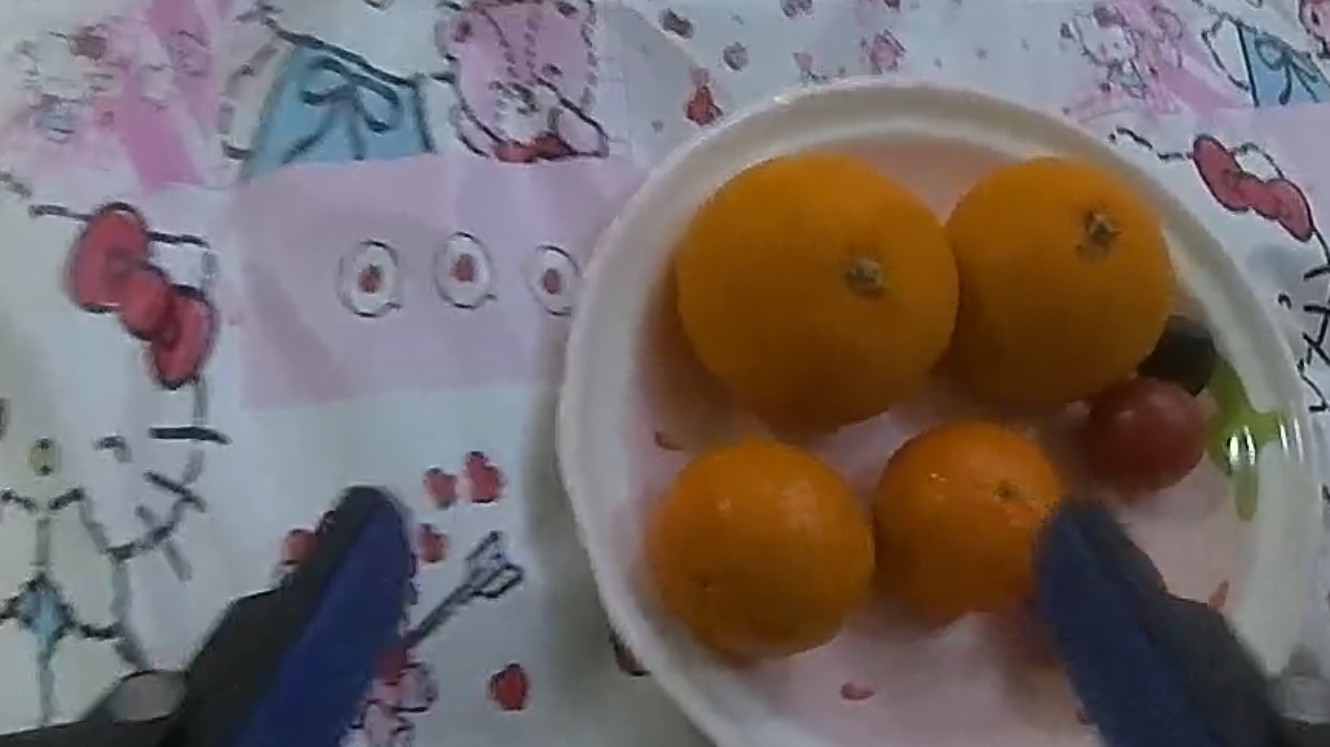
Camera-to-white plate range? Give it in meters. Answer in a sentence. I'd say 0.184 m.
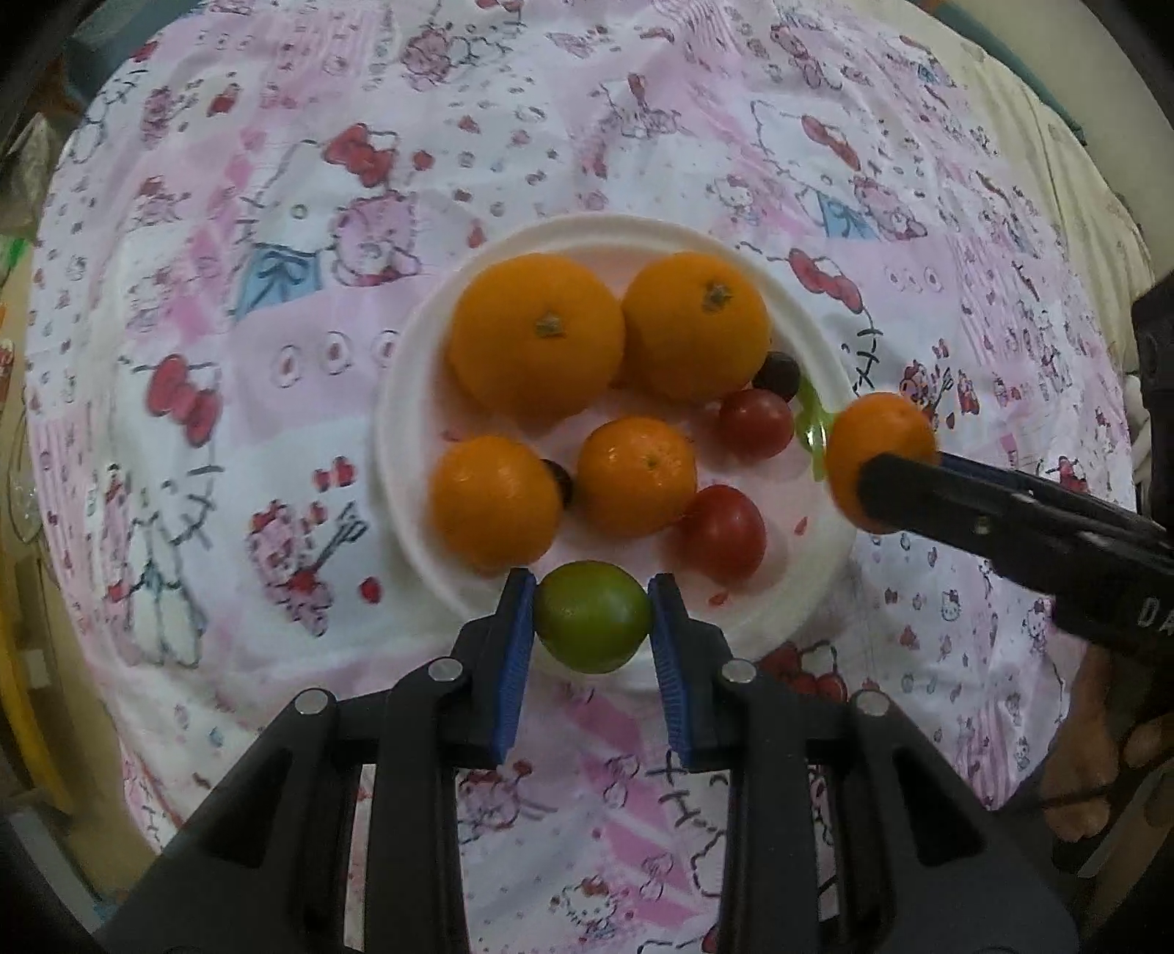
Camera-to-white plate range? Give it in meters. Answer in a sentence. I'd say 0.156 m.
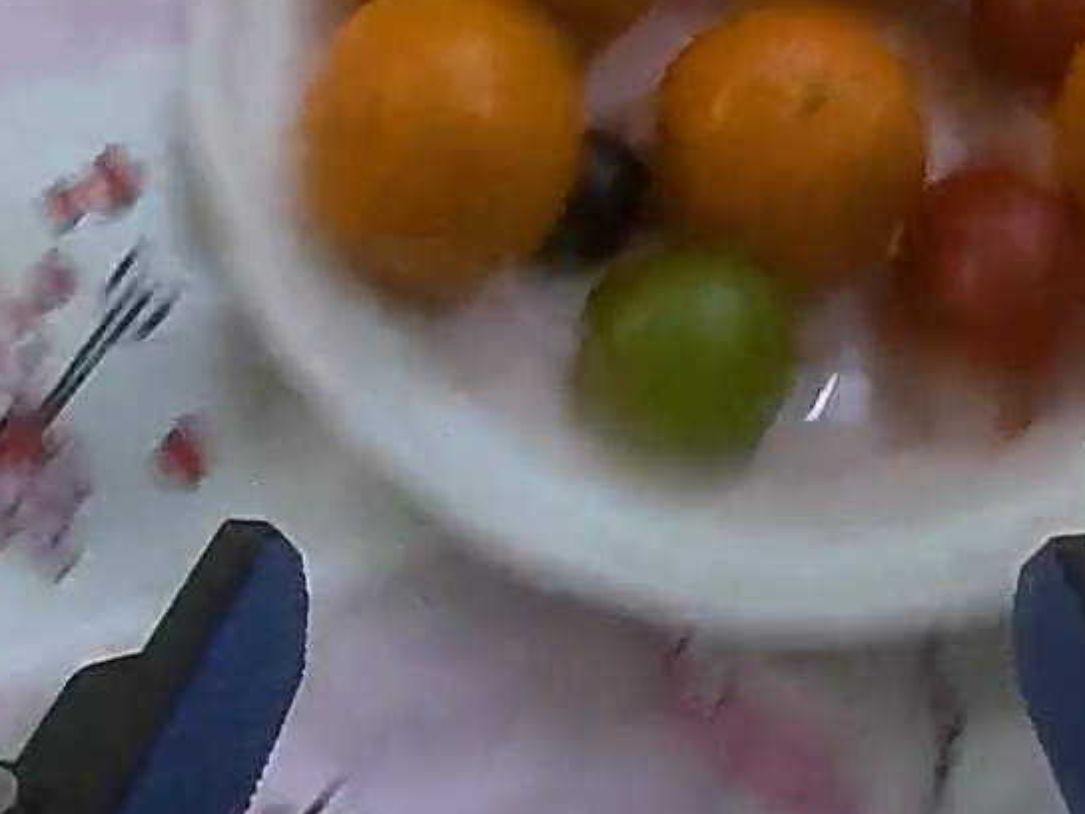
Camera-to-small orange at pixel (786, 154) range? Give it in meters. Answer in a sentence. I'd say 0.178 m.
